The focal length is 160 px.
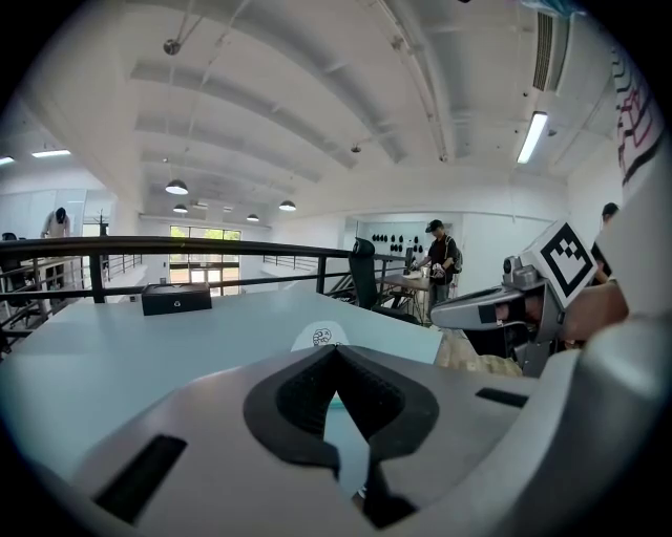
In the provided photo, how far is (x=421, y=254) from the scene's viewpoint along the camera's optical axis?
4.864 m

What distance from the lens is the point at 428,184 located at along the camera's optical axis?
3.623 metres

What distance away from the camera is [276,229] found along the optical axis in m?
6.832

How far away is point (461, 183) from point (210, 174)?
24.151ft

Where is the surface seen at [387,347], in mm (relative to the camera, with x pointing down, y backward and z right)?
(221, -404, 147)

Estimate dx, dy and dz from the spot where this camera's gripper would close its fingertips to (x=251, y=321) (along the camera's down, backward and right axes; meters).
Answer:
(0.121, -0.364, -0.284)

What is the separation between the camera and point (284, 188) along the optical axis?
5.600 metres

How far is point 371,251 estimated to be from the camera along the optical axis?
1.548 m

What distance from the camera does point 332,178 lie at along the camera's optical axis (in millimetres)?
5191

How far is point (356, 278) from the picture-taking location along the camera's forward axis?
1324mm

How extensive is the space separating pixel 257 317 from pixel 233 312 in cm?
10.4

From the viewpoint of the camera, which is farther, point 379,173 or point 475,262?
point 379,173

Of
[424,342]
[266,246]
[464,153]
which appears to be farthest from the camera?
[464,153]

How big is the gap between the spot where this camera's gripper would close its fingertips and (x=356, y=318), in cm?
52.3

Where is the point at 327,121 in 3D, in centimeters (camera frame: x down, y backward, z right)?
(-335.2, -281.9, -18.7)

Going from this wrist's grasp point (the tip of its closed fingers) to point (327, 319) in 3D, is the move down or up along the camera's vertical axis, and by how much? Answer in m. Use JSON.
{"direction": "down", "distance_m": 0.136}

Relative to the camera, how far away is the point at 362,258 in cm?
148.6

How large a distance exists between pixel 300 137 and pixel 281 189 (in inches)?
102.86

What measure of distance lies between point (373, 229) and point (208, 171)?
5.829 meters

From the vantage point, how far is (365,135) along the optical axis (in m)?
3.140

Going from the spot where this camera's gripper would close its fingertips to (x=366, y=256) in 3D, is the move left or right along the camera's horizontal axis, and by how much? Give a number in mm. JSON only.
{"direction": "right", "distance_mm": 300}

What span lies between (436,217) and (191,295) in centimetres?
534.7

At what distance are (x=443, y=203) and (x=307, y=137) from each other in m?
3.887

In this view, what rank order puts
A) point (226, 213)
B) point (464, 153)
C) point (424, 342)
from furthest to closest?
point (226, 213), point (464, 153), point (424, 342)

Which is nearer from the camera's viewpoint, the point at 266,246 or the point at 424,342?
the point at 424,342

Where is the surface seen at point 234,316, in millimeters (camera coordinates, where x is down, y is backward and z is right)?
(165, -484, -348)

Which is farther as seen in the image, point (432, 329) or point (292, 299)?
point (292, 299)
